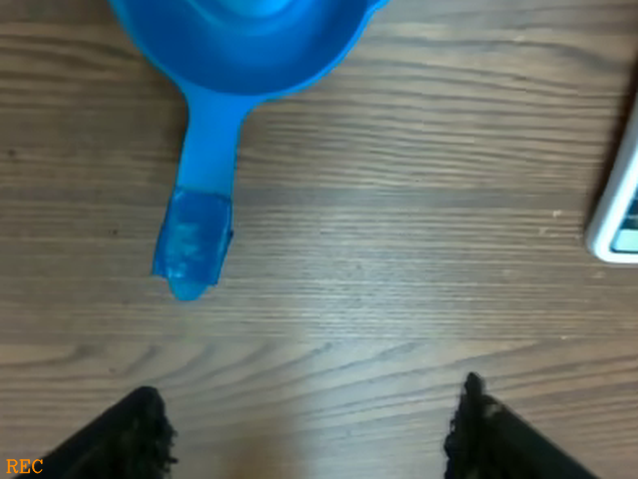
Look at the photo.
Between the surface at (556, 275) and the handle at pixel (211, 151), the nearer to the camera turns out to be the handle at pixel (211, 151).
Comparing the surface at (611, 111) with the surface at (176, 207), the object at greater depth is the surface at (611, 111).
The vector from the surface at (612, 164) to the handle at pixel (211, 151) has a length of 18.6 cm.
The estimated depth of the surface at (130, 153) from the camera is 23.3 cm.
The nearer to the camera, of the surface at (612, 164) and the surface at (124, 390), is the surface at (612, 164).
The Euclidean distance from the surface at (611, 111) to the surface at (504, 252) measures 8.1 cm.
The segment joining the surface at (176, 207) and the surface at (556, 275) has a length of 19.6 cm.
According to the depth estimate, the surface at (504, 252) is 26.6 cm from the camera.
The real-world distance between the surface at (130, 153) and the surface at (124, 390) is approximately 14.2 cm.
